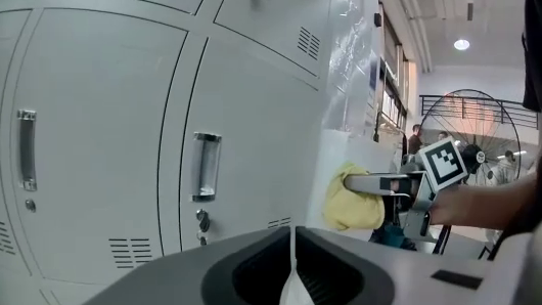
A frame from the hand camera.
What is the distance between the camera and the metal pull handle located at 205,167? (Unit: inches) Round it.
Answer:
9 inches
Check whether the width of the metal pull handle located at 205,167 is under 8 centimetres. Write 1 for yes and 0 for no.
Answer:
1
